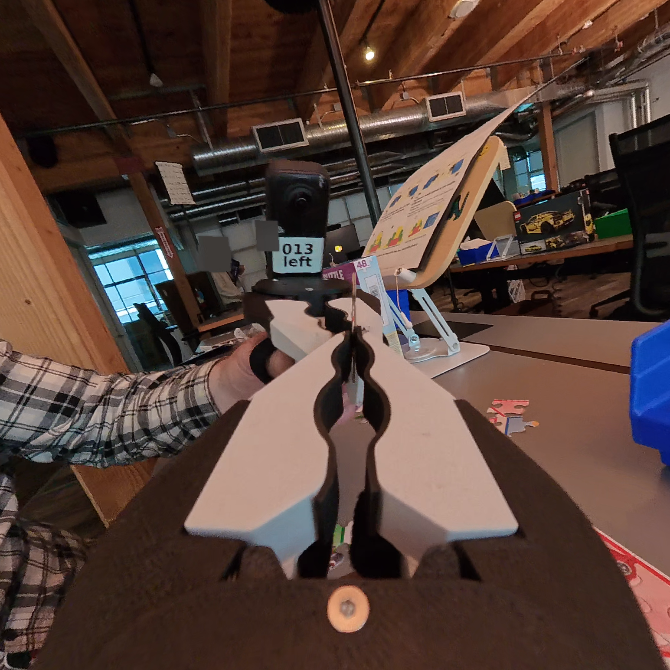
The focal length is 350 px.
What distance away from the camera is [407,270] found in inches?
20.85

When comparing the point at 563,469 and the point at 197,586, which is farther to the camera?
the point at 563,469

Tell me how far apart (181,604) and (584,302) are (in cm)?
367.1

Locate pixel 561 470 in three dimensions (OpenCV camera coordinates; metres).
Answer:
(0.192, 0.116, 0.273)

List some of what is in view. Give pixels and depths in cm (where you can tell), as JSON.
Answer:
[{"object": "puzzle box", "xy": [362, 275]}, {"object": "picture sheet", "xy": [432, 221], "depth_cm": 53.6}]

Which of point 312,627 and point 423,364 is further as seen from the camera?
point 423,364

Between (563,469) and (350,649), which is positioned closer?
(350,649)

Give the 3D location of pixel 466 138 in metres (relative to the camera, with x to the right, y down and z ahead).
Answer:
(0.221, -0.316, 0.598)

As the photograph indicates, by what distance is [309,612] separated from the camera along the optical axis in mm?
46

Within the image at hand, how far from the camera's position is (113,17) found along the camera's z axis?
132.25 inches

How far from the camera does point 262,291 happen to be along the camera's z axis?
0.254 m

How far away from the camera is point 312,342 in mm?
175

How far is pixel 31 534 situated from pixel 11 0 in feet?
13.759

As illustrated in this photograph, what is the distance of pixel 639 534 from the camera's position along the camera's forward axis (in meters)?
0.200

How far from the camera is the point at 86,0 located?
3.148 meters

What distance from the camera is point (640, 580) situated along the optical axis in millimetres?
174

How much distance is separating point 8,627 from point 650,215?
1.784 m

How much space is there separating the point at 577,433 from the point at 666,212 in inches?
51.41
